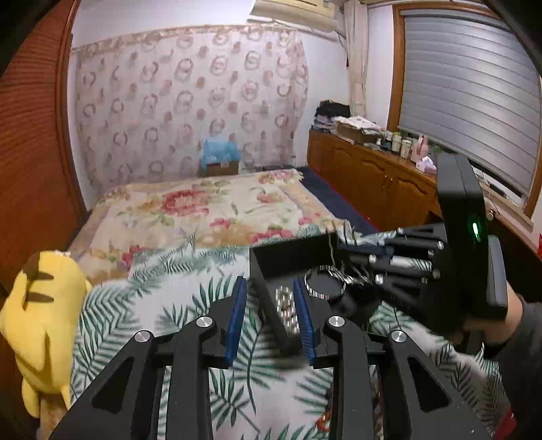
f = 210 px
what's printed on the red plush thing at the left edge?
The plush-looking thing at the left edge is yellow, not red.

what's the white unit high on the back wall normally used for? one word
cooling

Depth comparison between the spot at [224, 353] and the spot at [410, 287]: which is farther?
The spot at [410, 287]

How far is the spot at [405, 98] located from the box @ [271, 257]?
205.8 cm

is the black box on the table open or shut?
open at the top

